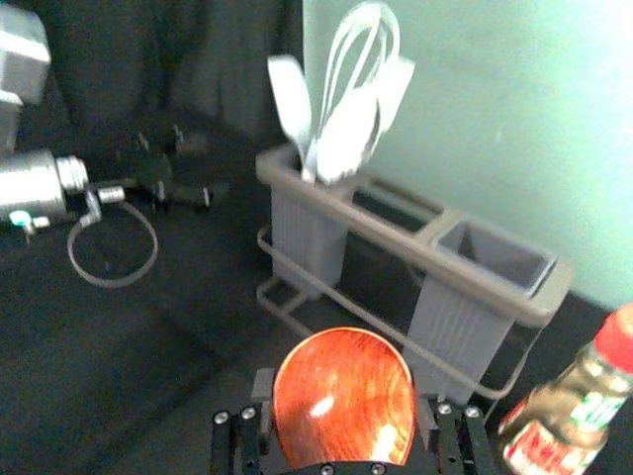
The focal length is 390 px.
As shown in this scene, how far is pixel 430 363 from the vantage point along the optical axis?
0.286 m

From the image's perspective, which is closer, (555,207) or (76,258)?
(76,258)

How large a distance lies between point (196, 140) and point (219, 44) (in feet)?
1.672

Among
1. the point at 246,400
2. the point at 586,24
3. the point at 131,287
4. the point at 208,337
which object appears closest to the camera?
the point at 246,400

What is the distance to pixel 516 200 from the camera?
2.469 ft

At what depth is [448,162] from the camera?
81.2 cm

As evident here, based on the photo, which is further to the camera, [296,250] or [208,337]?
[208,337]

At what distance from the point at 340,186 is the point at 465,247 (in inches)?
3.93

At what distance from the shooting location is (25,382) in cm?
33.1

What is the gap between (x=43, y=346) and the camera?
35.7 cm

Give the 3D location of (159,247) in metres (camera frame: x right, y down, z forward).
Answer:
(-0.186, 0.011, 0.463)

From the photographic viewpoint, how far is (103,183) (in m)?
0.366

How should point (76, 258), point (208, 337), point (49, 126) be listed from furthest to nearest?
point (49, 126), point (76, 258), point (208, 337)

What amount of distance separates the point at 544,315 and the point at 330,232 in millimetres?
169

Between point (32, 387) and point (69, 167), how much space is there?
0.194 m

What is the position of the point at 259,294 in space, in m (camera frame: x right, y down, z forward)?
(-0.059, 0.059, 0.411)

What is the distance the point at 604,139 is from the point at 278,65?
584mm

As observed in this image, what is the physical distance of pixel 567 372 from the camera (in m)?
0.248

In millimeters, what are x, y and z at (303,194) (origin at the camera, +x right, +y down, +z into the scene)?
(-9, -33, 292)

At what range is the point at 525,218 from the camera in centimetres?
75.7

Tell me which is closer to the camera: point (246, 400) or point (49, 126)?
point (246, 400)

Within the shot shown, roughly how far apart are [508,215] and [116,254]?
703mm

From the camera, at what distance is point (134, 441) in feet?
0.980
